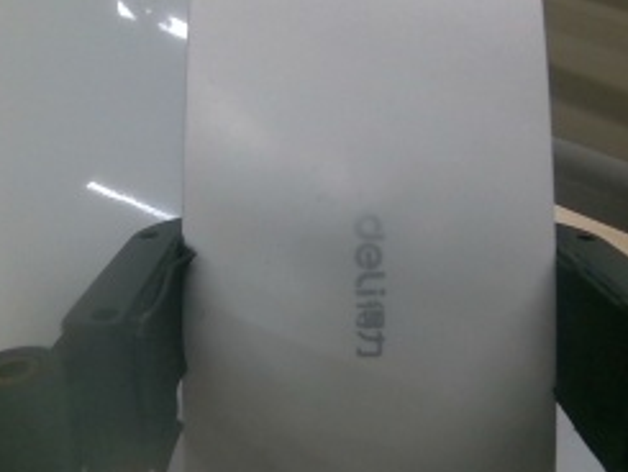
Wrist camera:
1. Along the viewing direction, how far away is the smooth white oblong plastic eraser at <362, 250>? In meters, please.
0.086 meters, roughly.
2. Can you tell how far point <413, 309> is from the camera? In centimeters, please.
Estimated at 8.6 centimeters.
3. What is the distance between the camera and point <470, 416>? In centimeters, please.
It's 8.7 centimeters away.
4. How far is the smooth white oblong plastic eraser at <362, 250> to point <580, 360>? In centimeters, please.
Roughly 3.6 centimeters.
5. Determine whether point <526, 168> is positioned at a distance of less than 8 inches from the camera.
yes
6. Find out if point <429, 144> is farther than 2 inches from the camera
yes
